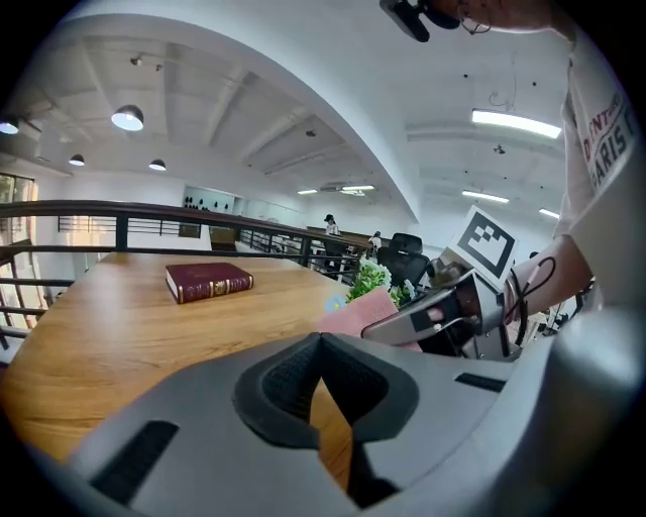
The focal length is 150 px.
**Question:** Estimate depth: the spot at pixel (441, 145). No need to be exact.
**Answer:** 7 feet from the camera.

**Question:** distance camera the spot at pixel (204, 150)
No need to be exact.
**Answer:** Roughly 12 feet.

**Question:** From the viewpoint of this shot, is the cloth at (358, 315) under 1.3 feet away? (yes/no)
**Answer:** yes

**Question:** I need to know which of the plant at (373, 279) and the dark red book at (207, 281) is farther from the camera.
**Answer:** It would be the dark red book.

